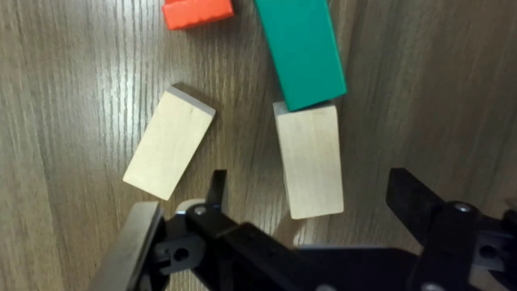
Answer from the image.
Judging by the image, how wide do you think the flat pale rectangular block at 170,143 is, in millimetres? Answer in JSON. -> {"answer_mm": 29}
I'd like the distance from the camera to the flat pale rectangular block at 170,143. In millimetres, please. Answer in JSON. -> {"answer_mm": 163}
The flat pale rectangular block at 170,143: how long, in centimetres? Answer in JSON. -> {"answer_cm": 6.2}
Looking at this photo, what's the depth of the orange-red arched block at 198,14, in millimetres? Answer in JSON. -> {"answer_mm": 128}
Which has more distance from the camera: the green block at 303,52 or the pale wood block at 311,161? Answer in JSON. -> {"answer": "pale wood block"}
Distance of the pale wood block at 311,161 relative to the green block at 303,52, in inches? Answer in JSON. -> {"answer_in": 2.3}
